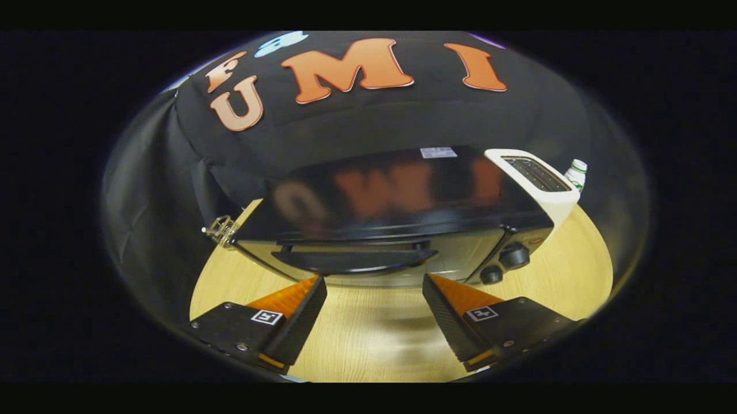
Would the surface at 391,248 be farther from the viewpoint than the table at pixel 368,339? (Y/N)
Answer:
N
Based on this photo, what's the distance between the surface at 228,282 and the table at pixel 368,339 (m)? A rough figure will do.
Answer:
0.41
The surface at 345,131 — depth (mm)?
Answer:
485
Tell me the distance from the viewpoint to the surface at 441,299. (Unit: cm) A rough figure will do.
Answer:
10
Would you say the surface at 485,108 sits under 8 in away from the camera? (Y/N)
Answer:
N
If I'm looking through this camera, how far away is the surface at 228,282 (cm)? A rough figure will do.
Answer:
37
